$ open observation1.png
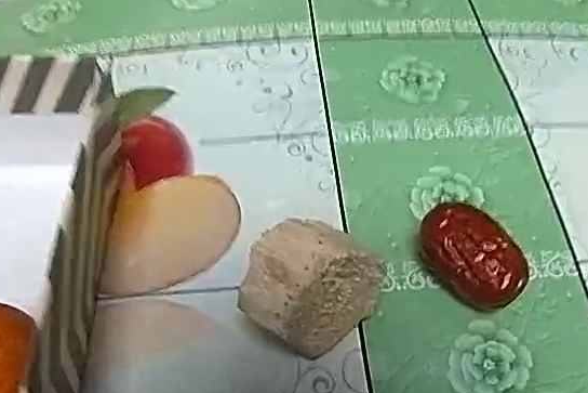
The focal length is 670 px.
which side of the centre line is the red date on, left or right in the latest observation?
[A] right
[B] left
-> A
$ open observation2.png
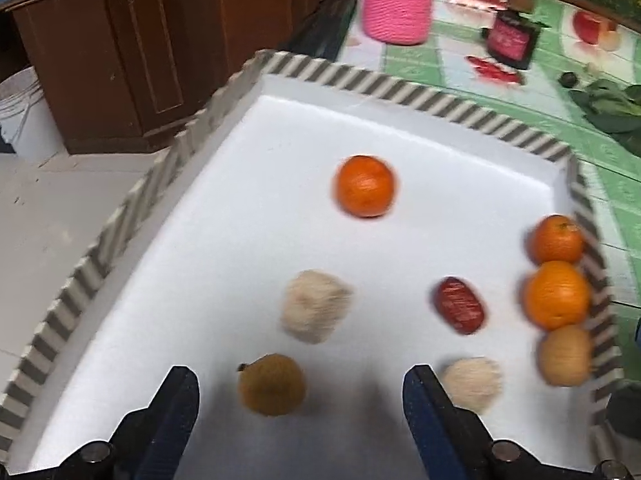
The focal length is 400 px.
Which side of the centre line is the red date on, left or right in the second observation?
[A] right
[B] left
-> A
